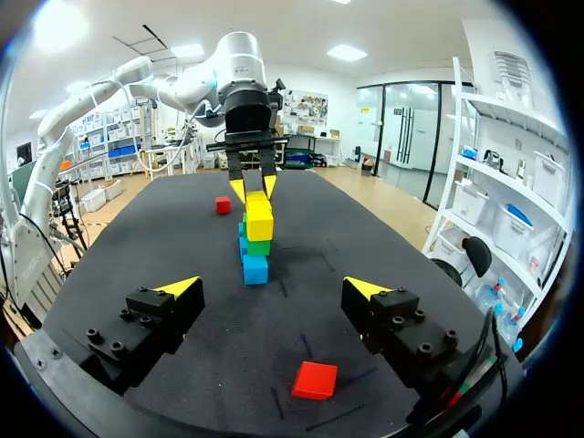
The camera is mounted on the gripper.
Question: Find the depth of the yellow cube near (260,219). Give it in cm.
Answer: 22.6 cm

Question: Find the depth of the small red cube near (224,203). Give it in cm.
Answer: 42.1 cm

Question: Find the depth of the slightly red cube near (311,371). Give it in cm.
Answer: 11.5 cm

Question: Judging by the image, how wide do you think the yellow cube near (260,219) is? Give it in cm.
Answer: 3.1 cm

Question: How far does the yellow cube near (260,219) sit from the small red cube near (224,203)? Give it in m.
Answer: 0.222 m

